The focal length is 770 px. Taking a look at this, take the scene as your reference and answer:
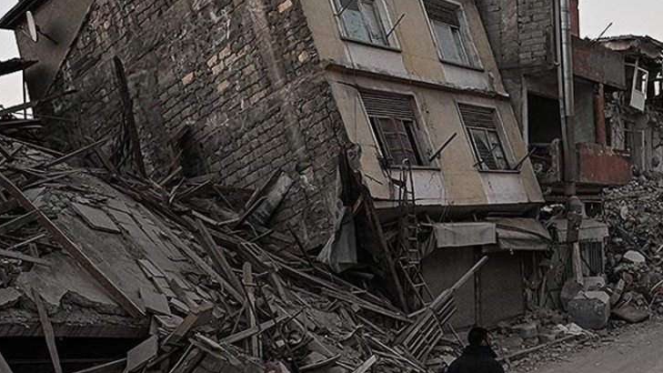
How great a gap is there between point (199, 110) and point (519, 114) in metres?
8.05

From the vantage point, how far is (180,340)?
9.98m

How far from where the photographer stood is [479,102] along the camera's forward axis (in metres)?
18.7

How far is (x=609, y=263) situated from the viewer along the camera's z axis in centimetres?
2124

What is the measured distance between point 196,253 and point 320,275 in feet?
8.42

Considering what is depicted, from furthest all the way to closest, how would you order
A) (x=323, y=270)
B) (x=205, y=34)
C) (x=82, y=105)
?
(x=82, y=105), (x=205, y=34), (x=323, y=270)

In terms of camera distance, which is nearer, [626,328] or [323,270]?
[323,270]

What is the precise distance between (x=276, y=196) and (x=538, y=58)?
802 centimetres

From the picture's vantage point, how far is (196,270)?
40.2 feet

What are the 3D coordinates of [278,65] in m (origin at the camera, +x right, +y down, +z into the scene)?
(-1.04, -2.43, 15.83)

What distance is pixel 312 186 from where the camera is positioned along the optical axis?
50.0 feet

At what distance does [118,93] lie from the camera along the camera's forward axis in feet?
63.9

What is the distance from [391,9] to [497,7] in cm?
385

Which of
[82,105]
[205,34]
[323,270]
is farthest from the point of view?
[82,105]

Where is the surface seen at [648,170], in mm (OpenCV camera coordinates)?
(15727, -809, 36914)

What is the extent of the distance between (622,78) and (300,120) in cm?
1158

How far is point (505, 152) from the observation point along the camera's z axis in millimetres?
18921

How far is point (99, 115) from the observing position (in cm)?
2005

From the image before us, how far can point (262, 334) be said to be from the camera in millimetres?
11064

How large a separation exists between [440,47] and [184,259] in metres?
9.07

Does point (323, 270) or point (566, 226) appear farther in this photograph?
point (566, 226)

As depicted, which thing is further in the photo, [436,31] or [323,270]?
[436,31]

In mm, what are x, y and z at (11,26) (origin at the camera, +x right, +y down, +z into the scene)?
(-8992, -4505, 23110)
